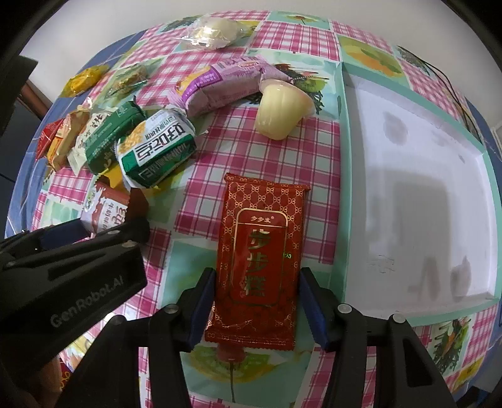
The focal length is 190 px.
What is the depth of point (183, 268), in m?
0.127
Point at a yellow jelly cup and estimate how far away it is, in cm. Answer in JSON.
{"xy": [285, 104], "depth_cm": 11.9}
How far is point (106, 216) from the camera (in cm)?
11.0
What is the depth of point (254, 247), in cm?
11.7
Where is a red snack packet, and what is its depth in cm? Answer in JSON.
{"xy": [262, 217], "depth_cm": 12.1}
